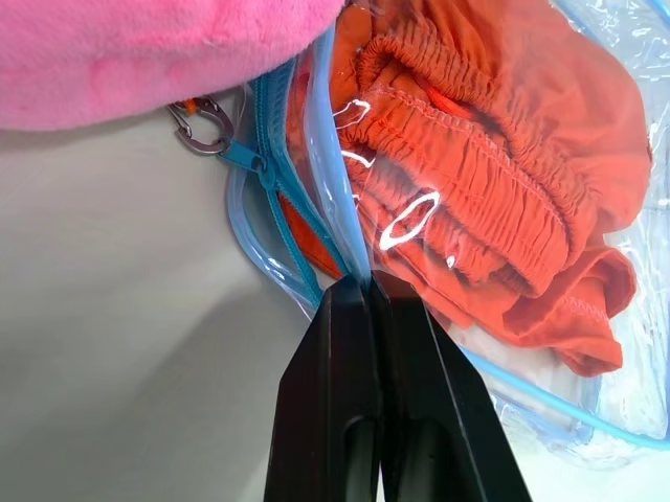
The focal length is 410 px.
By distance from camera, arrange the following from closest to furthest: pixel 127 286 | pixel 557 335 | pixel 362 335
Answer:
pixel 362 335 → pixel 127 286 → pixel 557 335

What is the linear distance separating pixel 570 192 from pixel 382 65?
7.2 cm

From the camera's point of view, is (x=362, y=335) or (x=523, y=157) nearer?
(x=362, y=335)

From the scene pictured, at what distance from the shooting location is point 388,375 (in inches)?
2.55

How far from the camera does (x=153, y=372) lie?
0.10 m

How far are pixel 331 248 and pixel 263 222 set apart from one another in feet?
0.09

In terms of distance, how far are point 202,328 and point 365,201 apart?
5.3 centimetres

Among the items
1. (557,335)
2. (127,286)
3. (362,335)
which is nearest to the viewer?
(362,335)

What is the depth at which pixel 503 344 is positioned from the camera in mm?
146

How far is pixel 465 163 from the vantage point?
0.367 feet

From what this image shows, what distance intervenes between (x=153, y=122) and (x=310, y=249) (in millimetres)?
53

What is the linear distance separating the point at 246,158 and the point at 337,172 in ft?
0.10

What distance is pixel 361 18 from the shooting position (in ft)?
0.37

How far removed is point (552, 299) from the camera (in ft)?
0.45

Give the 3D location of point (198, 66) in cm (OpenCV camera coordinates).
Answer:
(-2.3, -3.3, 7.3)

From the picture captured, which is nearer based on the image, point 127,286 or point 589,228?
point 127,286

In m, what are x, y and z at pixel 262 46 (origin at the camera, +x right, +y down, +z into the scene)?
(-0.012, -0.037, 0.073)

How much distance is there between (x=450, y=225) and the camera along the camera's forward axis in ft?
0.38

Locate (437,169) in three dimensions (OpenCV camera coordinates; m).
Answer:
(0.028, -0.021, 0.109)

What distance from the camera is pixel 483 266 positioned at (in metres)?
0.12

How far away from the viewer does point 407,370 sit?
6.3cm

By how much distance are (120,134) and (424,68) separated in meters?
0.08
